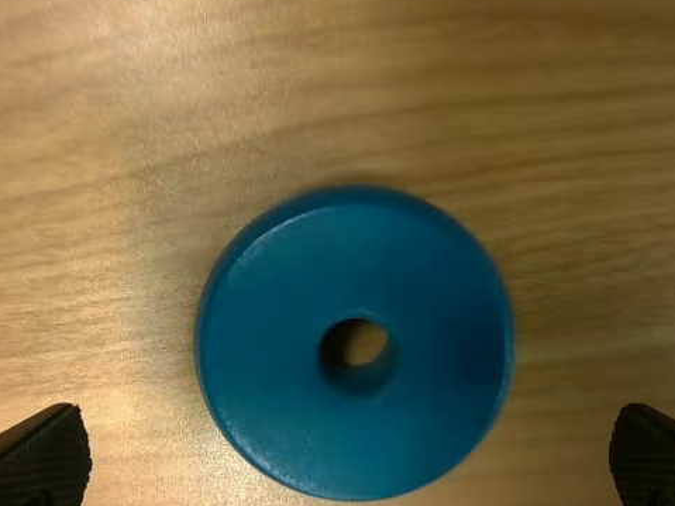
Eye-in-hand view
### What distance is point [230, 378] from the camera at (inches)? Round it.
4 in.

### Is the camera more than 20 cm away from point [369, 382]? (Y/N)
N.

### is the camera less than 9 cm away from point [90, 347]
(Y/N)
N.

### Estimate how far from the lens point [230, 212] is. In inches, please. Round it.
5 in.

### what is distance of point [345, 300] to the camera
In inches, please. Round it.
4 in.

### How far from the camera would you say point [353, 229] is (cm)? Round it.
11 cm.

